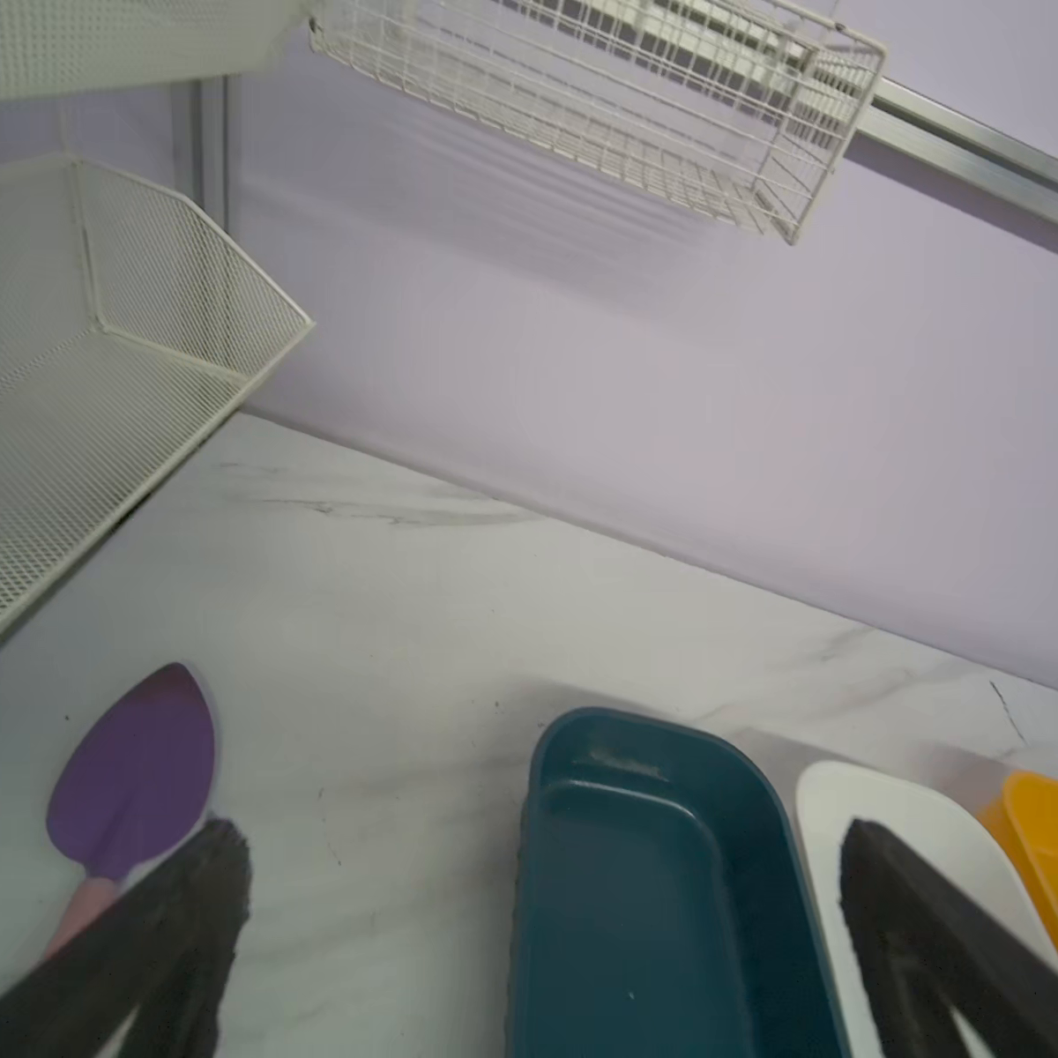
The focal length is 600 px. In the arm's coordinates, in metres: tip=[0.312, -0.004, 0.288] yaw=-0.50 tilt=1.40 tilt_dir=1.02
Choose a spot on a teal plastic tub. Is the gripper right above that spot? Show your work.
Teal plastic tub: at (635, 897)
Going straight down, the gripper lands: below the picture
Offset right in the picture ≈ 0.143 m
Offset up in the picture ≈ 0.117 m
Picture right, in the arm's axes = (cos(yaw), sin(yaw)) = (cos(-0.50), sin(-0.50)) = (0.878, -0.479)
Picture up, in the arm's axes = (-sin(yaw), cos(yaw)) = (0.479, 0.878)
Move = offset right × picture right + offset up × picture up = 0.143 × (0.878, -0.479) + 0.117 × (0.479, 0.878) = (0.182, 0.034) m
New position = tip + move = (0.312, -0.004) + (0.182, 0.034) = (0.494, 0.030) m
Length of the move = √(0.182² + 0.034²) = 0.185 m
Lined up (within 0.02 m)? 0.185 ≥ 0.02, so no
